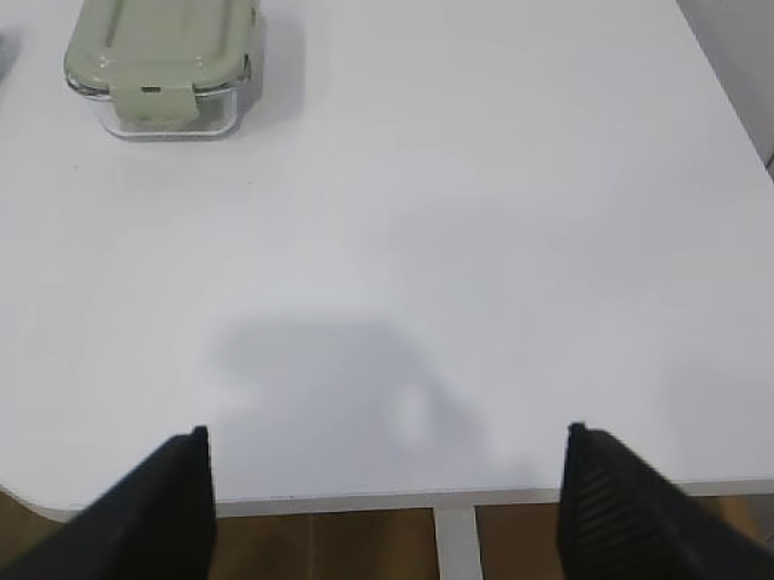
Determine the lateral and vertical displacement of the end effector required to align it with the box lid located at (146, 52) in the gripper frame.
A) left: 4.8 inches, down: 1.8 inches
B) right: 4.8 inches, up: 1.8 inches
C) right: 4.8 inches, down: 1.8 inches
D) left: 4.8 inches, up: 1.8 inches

D)

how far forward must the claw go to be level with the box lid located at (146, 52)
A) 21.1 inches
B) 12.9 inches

B)

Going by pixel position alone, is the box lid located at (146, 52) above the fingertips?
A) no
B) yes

B)

